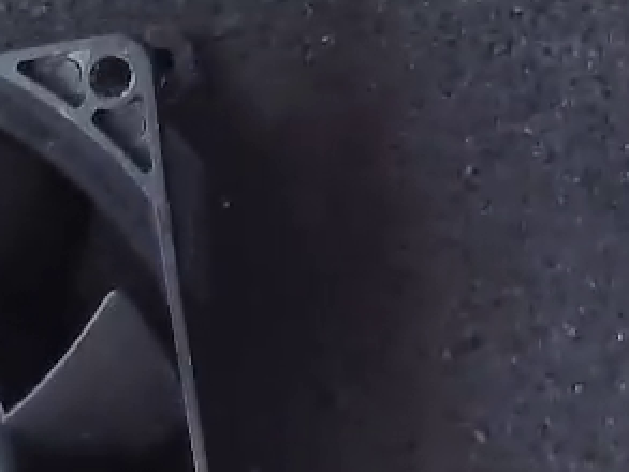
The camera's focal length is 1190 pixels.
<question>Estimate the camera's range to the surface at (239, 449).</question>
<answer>167 mm</answer>
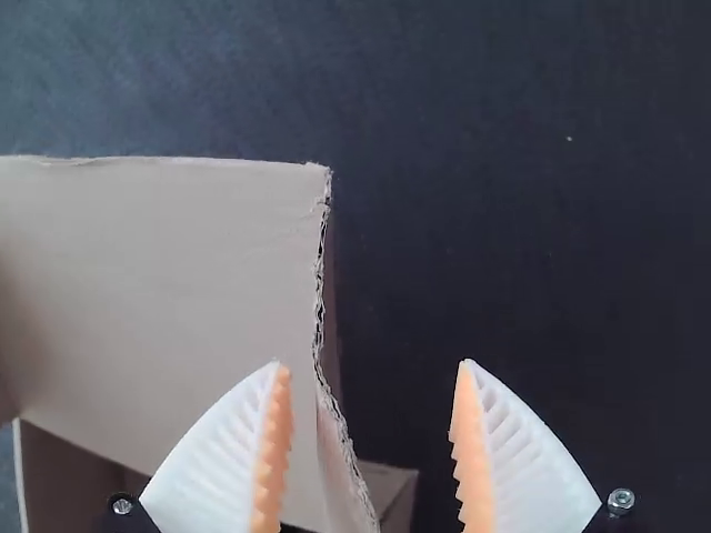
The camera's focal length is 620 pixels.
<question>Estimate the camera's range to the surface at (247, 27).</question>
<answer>310 mm</answer>
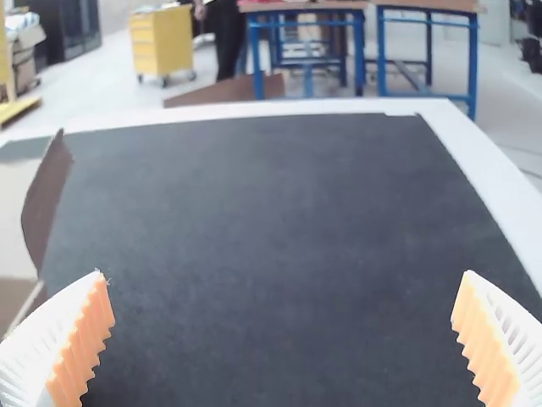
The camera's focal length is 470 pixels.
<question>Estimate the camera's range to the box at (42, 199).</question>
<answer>315 mm</answer>
